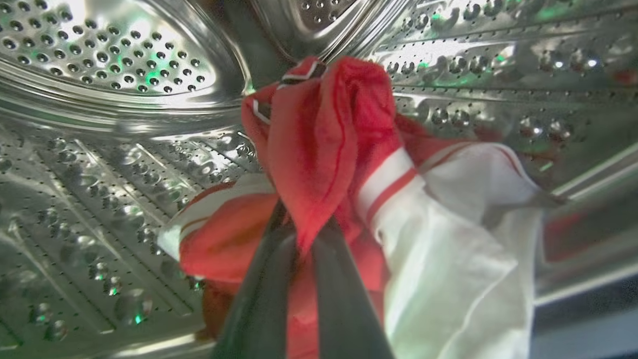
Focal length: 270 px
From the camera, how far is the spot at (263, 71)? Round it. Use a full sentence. From the lens, the spot at (263, 71) is about 31 centimeters away.
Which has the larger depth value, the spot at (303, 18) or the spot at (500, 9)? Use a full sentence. Out of the spot at (303, 18) and the spot at (500, 9), the one further from the camera is the spot at (303, 18).
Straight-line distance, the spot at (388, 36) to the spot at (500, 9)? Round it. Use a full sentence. The straight-line distance between the spot at (388, 36) and the spot at (500, 9) is 11 centimeters.
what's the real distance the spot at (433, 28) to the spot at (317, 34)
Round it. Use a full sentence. distance from the spot at (433, 28) to the spot at (317, 34) is roughly 12 centimeters
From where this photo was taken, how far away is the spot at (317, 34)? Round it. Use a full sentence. From the lens, the spot at (317, 34) is about 30 centimeters away.
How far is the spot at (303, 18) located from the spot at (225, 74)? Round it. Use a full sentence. The distance separating the spot at (303, 18) and the spot at (225, 74) is roughly 11 centimeters.
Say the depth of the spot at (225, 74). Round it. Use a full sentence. Along the camera's viewing axis, the spot at (225, 74) is 30 centimeters out.
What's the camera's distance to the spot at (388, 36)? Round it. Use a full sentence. The spot at (388, 36) is at a depth of 29 centimeters.
